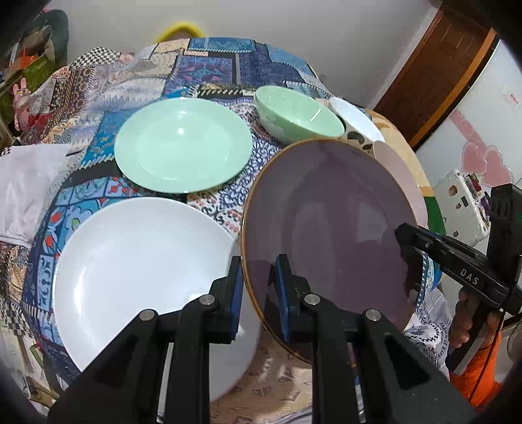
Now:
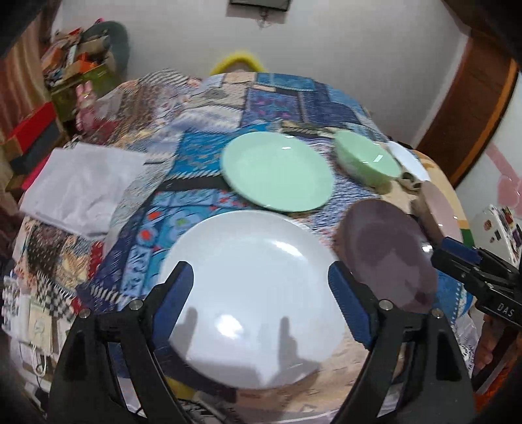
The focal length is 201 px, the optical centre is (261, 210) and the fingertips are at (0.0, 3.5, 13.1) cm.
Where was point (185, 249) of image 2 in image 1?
[71, 256]
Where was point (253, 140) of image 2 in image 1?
[157, 110]
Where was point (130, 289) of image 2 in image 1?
[42, 303]
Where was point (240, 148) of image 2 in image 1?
[140, 122]
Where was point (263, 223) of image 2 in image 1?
[150, 214]
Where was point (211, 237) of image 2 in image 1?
[94, 239]
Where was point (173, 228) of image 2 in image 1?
[68, 230]
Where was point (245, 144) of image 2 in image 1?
[147, 117]
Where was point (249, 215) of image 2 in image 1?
[133, 205]
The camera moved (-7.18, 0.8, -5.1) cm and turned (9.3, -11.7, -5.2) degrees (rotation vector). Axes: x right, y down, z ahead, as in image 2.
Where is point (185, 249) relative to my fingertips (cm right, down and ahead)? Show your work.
In image 1: (71, 256)
Lens distortion: too large to triangulate
Depth: about 19.3 cm
Right of the camera: about -7.8 cm
Down from the camera: about 3.9 cm
From the fingertips = (right, down, depth) - fingertips = (-7.8, 3.9, 19.3) - (0.0, 3.5, 13.1) = (-7.8, 0.4, 6.2) cm
Between the fingers? no
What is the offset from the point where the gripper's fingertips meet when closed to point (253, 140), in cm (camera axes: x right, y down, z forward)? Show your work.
In image 1: (157, 110)
Lens distortion: too large to triangulate
Depth: about 33.6 cm
Right of the camera: about -1.4 cm
Down from the camera: about -12.2 cm
From the fingertips = (right, down, depth) - fingertips = (-1.4, -12.2, 33.6) - (0.0, 3.5, 13.1) = (-1.4, -15.7, 20.5) cm
Between the fingers? no
